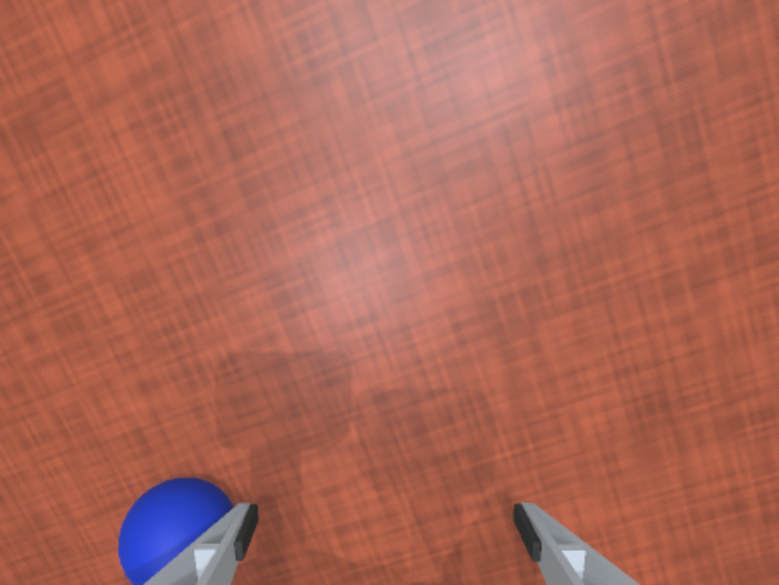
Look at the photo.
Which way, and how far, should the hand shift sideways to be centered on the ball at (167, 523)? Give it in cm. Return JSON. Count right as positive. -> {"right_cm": -5}
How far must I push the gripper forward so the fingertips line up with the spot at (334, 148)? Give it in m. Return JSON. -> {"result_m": 0.02}
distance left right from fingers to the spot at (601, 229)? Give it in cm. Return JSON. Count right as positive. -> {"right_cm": 5}
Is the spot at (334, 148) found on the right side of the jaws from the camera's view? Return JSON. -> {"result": false}
